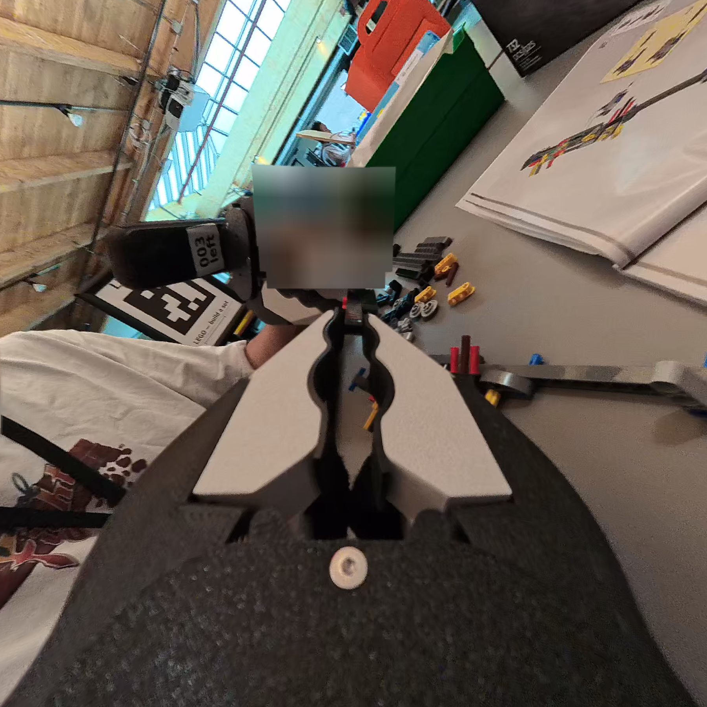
Depth estimate for the point at x=561, y=66, please.
336 mm
Is the point at x=11, y=554 nearer to the camera than the point at x=575, y=336, or the other way round?
the point at x=575, y=336
please estimate depth for the point at x=122, y=79
3804 mm
Roughly how far is the point at x=263, y=423 from the point at x=575, y=336 in the actual scene?
158 mm
The point at x=172, y=72 is how far from the camera?
3825 mm
What is the depth value of the point at x=116, y=472?
338 mm
